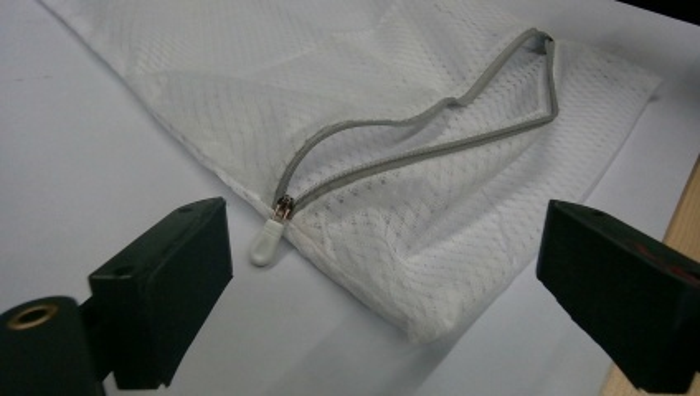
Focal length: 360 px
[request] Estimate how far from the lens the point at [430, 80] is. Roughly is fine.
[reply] Somewhere near 243 mm.
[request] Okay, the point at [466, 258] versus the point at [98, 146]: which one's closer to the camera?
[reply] That's the point at [466, 258].
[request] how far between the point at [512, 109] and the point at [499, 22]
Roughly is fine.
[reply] It comes to 129 mm.
